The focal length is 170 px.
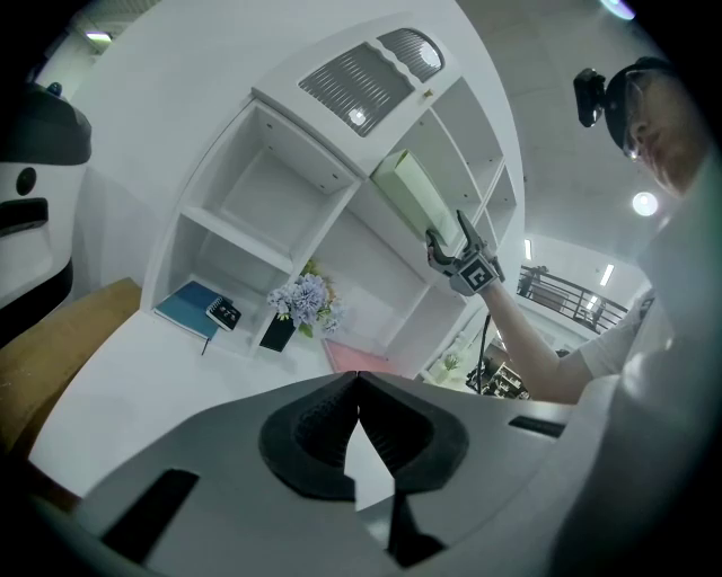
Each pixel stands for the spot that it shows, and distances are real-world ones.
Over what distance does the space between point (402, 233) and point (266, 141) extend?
1.498ft

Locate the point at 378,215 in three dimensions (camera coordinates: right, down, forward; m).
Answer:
(0.064, -0.213, 0.468)

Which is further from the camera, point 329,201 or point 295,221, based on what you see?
point 295,221

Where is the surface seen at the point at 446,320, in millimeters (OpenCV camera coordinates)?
(423, 148, 740)

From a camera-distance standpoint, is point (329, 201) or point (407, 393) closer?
point (407, 393)

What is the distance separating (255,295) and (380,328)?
0.596 metres

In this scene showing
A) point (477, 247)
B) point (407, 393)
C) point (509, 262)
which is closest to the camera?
point (407, 393)

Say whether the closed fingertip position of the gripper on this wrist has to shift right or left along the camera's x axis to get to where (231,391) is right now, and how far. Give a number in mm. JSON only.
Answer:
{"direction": "left", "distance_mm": 248}

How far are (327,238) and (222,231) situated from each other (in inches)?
14.38

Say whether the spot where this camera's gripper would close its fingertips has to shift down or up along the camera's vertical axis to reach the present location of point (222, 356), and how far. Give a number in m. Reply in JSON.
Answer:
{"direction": "down", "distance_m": 0.097}

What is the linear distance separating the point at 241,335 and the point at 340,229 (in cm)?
46.5

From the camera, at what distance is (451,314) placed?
2.401ft

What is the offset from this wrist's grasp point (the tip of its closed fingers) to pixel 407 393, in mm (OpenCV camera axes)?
(17, -3, -37)

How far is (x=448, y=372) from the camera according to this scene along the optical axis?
1.091 m

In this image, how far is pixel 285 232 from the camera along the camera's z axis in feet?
1.649

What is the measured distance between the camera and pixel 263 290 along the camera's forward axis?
1.765 ft

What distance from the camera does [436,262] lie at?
323 mm

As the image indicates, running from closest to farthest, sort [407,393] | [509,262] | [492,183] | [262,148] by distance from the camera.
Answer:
1. [407,393]
2. [262,148]
3. [492,183]
4. [509,262]

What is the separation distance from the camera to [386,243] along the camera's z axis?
2.282ft

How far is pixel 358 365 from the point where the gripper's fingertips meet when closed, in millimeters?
614

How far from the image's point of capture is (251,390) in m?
0.291

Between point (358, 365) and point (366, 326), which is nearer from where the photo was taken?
point (358, 365)

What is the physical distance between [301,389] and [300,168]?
522 mm

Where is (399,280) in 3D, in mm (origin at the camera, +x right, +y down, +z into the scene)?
(208, -44, 798)

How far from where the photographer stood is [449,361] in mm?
1122

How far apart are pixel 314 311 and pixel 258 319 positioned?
0.215m

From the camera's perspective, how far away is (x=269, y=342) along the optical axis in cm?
43.6
